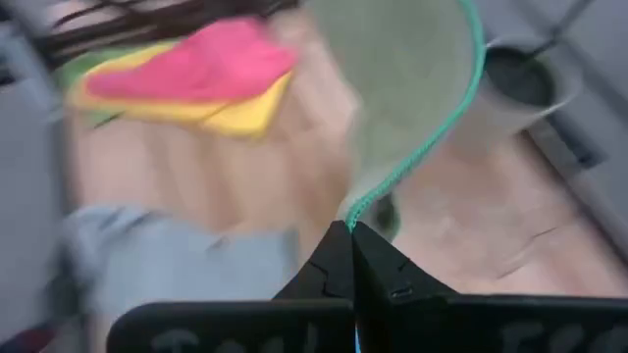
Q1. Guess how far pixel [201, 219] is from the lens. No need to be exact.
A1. roughly 478 millimeters

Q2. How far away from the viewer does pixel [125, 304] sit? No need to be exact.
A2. roughly 424 millimeters

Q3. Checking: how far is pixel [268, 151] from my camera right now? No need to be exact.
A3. roughly 529 millimeters

